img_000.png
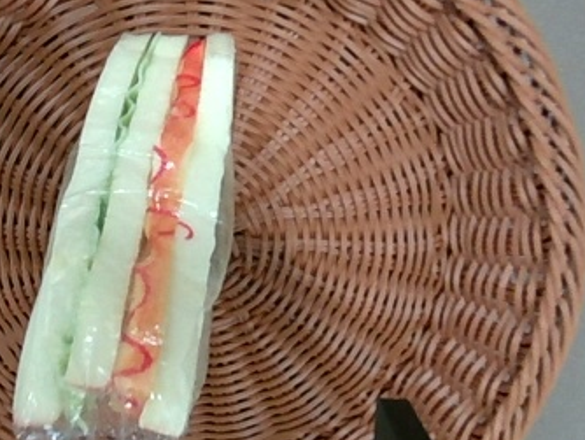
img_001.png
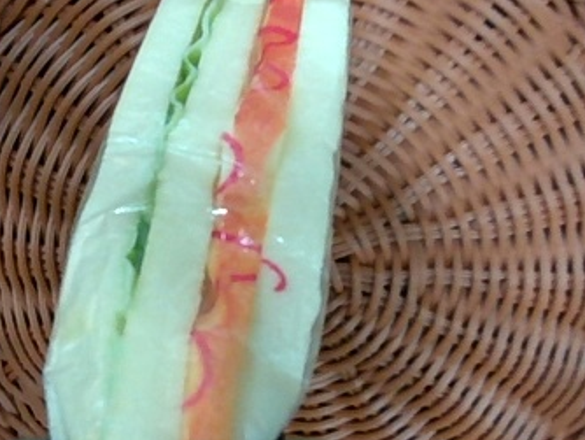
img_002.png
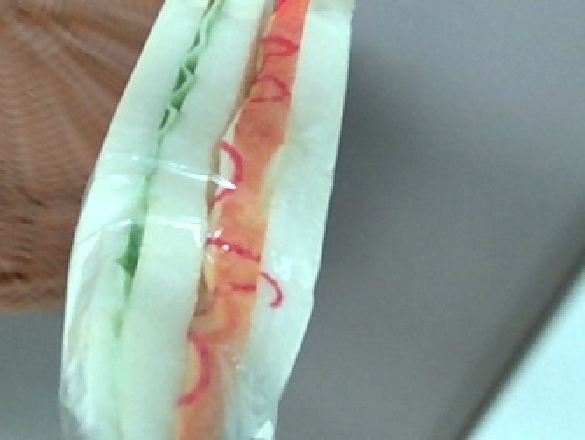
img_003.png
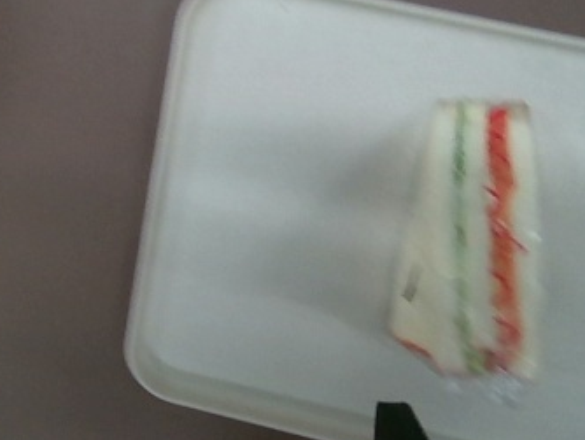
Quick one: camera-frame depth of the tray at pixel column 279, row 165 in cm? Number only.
39.2
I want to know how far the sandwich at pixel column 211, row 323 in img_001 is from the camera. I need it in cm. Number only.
12.5
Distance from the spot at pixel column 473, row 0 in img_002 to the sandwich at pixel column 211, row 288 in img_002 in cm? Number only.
23.0
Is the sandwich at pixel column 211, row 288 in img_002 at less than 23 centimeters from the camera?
yes
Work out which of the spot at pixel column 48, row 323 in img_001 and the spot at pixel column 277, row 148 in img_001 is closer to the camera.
spot at pixel column 277, row 148 in img_001
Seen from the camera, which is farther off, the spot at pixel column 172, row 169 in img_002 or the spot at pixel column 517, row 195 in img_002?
spot at pixel column 517, row 195 in img_002
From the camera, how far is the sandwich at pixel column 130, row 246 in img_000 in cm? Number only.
20.3
